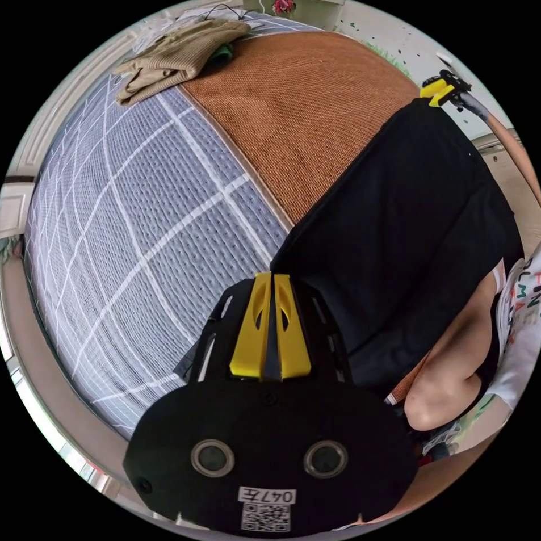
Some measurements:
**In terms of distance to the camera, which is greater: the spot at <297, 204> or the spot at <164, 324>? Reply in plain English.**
Out of the spot at <297, 204> and the spot at <164, 324>, the one further from the camera is the spot at <164, 324>.

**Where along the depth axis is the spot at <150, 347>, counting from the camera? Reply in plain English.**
The camera is separated from the spot at <150, 347> by 47.4 centimeters.

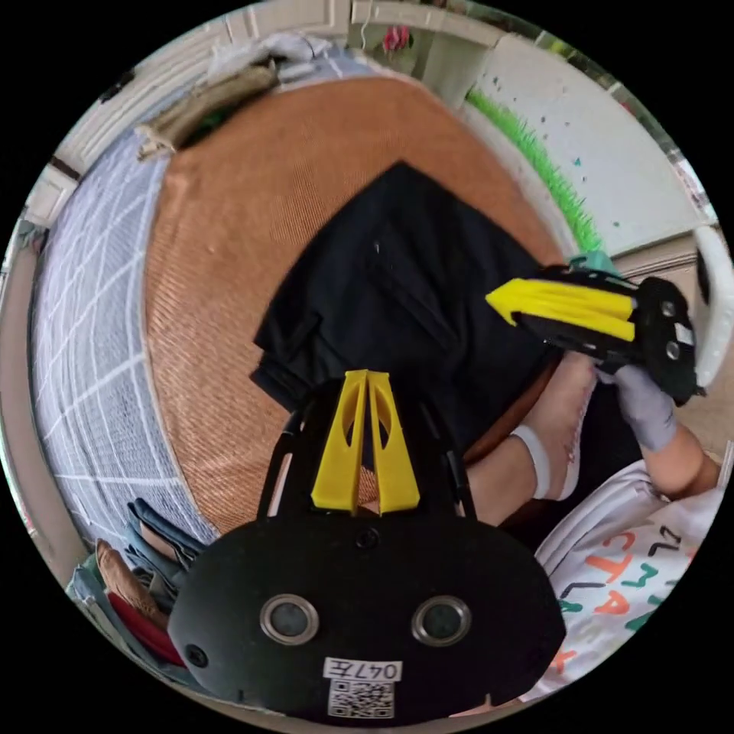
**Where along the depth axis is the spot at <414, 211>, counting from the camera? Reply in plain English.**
The camera is separated from the spot at <414, 211> by 44.4 centimeters.

